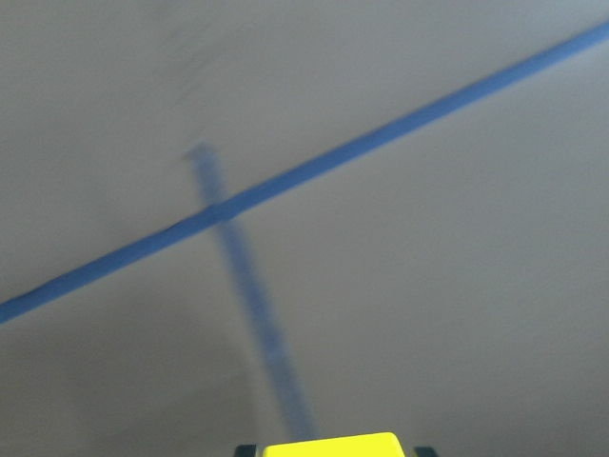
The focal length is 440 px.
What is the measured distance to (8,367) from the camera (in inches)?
8.52

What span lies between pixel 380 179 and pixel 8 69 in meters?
0.198

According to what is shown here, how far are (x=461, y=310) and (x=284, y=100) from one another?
146 millimetres

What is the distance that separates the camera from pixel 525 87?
0.246 m

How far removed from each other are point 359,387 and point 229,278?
88 mm

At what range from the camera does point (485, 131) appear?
0.798 feet

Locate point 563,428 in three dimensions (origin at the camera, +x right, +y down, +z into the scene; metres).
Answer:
(0.141, 0.108, 0.240)

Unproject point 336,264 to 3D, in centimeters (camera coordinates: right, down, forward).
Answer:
(1.7, 1.7, 23.3)

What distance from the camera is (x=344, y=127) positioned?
0.236 metres

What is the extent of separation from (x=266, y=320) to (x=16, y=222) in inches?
5.26

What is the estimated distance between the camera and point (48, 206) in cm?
22.1

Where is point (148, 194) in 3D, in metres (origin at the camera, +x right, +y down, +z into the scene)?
(-0.079, -0.019, 0.225)

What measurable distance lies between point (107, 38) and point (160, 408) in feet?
0.624

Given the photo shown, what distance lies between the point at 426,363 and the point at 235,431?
0.105 meters

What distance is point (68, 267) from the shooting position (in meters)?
0.221

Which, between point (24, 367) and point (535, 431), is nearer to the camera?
point (24, 367)

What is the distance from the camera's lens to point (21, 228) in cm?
21.9

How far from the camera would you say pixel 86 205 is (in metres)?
0.222

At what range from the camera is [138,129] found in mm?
226
